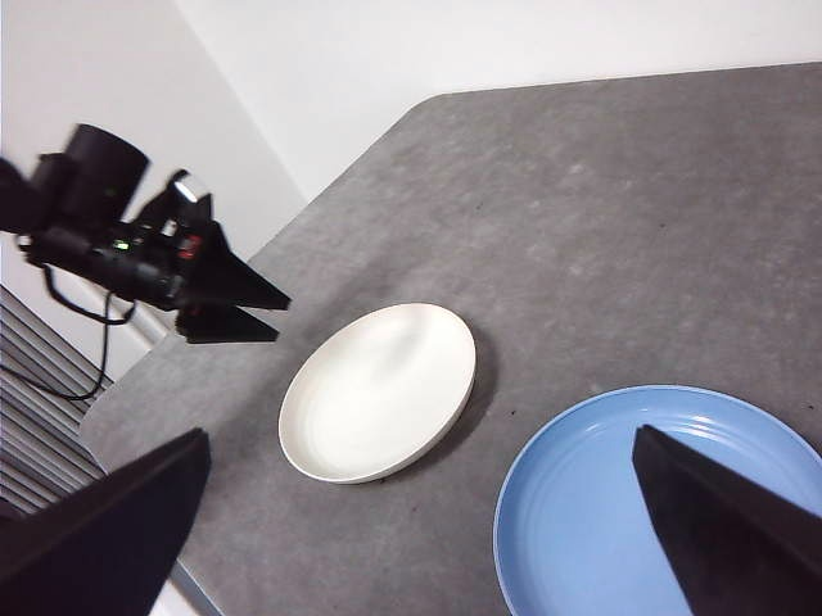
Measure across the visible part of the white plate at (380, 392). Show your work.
Actual span: about 19.8 cm
Edge pixels: (297, 468), (461, 319)
Span in the image = sqrt((461 - 297)^2 + (468 - 319)^2) = 222 px
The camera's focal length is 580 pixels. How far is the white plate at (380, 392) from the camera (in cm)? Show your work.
Distance from the camera = focal length * actual span / span in the image = 580 * 19.8 / 222 = 51.7 cm
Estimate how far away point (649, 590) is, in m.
0.339
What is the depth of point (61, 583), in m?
0.080
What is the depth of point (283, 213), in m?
1.494
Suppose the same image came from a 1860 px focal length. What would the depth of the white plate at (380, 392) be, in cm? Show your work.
Distance from the camera = focal length * actual span / span in the image = 1860 * 19.8 / 222 = 165.9 cm
